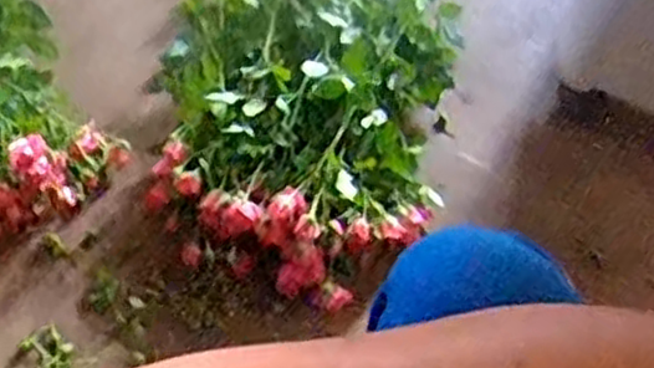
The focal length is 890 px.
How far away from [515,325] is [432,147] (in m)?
0.729

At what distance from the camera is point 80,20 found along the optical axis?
119.8 centimetres

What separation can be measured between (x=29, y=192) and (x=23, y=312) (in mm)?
129

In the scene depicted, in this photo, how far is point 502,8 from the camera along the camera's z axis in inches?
47.28

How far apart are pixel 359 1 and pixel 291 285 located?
402 mm

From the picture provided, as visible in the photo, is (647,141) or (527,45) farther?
(527,45)

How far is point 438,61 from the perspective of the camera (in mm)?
1178

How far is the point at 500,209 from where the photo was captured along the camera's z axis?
105.6 cm

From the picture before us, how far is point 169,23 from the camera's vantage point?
3.845ft

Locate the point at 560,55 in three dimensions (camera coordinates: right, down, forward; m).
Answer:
(0.300, -0.165, 1.124)

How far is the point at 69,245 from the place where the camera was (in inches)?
39.94

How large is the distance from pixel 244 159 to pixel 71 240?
213mm

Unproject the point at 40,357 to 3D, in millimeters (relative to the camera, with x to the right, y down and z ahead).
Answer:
(-296, 179, 946)

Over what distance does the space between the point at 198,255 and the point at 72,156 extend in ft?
0.602

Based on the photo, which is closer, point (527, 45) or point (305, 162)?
point (305, 162)

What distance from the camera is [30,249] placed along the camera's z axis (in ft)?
3.305

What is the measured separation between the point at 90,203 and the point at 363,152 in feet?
1.043

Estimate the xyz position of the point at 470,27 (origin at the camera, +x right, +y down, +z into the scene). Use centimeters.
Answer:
(19.7, -21.4, 119.7)

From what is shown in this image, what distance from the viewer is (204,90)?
1.053 metres

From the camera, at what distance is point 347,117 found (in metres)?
1.019
